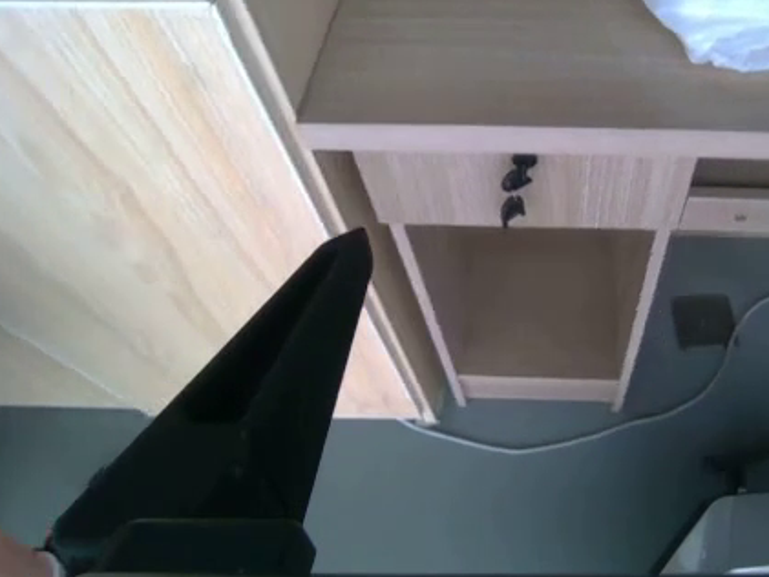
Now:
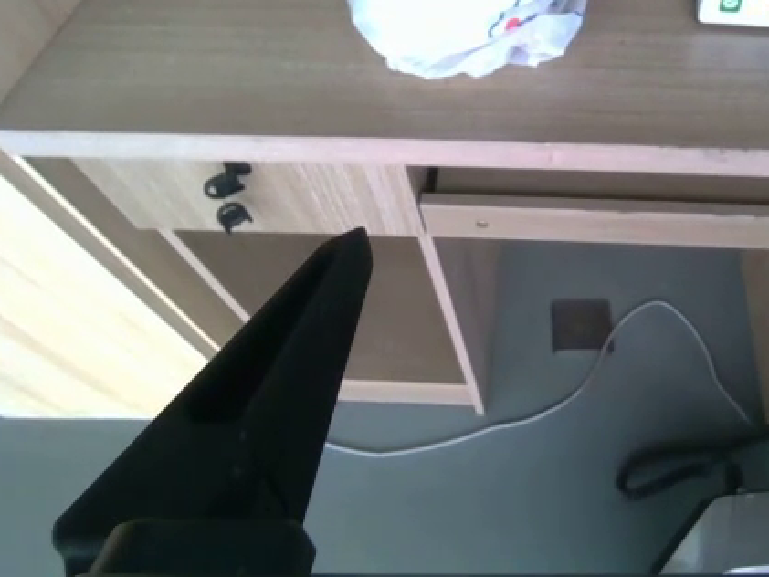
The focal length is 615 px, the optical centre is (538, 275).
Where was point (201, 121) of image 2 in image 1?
[515, 114]
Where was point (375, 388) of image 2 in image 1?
[528, 384]
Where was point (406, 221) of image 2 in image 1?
[666, 215]
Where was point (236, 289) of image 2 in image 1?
[430, 286]
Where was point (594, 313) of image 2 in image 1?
[716, 308]
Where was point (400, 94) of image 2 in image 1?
[703, 87]
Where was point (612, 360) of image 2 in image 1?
[739, 356]
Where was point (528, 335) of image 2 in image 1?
[653, 331]
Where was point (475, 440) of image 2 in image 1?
[609, 437]
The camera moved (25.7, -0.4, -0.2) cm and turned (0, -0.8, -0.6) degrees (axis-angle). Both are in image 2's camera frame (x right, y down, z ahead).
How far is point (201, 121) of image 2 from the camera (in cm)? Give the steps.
Same point in image 1: (515, 114)
Lens distortion: small
Corrected for the turn = (515, 114) rotated by (0, 0.8, 0.6) degrees = (525, 114)
Shift in x = 525 - 201 = 324 px
Pixels from centre = 525 - 538 = -13 px
Depth = (focal length * move right - pixels from centre * move ahead) / shift = (615 * 25.7 - (-13) * (-0.2)) / 324 = (15805.5 - 2.6) / 324 = 15802.9 / 324 = 48.8 cm
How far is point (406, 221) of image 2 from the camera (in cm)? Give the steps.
Same point in image 1: (666, 215)
Lens distortion: small
Corrected for the turn = (666, 215) rotated by (0, 0.8, 0.6) degrees = (676, 216)
Shift in x = 676 - 406 = 270 px
Pixels from centre = 676 - 538 = 138 px
Depth = (focal length * move right - pixels from centre * move ahead) / shift = (615 * 25.7 - 138 * (-0.2)) / 270 = (15805.5 - (-27.6)) / 270 = 15833.1 / 270 = 58.6 cm
